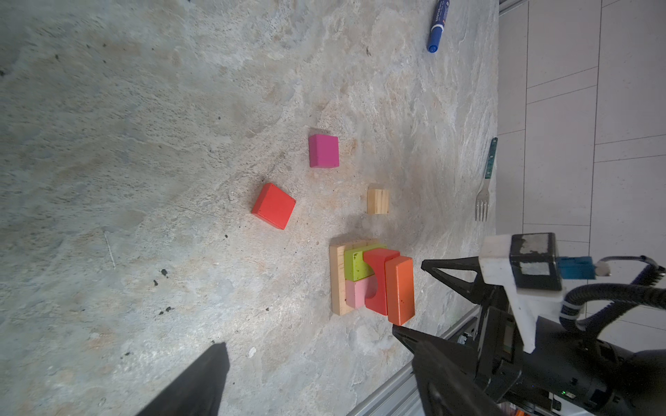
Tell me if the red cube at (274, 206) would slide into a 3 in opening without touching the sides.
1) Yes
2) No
1
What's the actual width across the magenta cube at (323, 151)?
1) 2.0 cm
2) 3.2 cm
2
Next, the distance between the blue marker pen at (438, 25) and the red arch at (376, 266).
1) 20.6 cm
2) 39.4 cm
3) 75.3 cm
2
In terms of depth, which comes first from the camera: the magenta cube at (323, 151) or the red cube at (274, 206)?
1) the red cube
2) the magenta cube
1
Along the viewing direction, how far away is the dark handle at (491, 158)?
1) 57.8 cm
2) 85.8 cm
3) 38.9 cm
1
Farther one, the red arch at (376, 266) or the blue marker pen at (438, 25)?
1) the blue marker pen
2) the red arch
1
